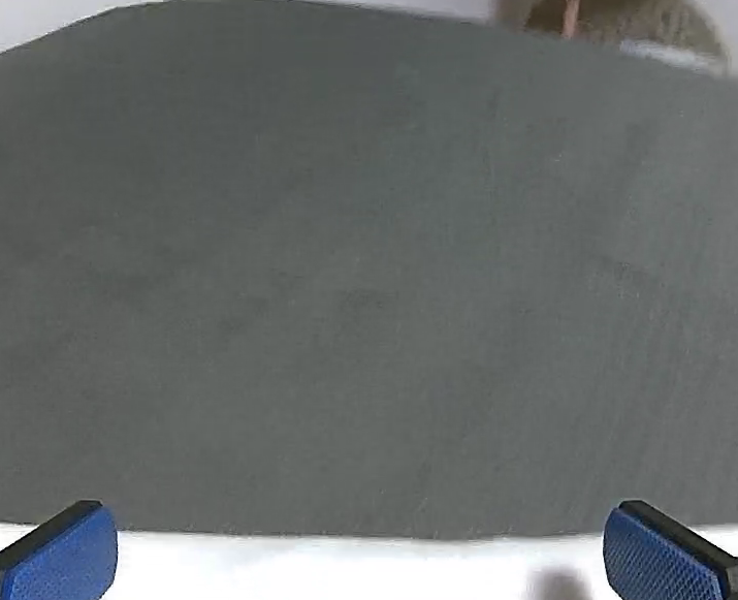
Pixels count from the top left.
(1) Say whether the spot at pixel x=361, y=228 sits closer to the lens than the spot at pixel x=408, y=139 does. (yes/no)
Solution: Yes
(2) So is the spot at pixel x=75, y=83 further from the camera than 0.8 m, would you say? (yes/no)
Solution: No
(3) How much distance separates the camera from the spot at pixel x=455, y=509 (meters)? Leave out the unit.
Solution: 0.232
(4) Report the depth value at the spot at pixel x=118, y=223. Report lengths in meters. Leave out the unit.
Solution: 0.378
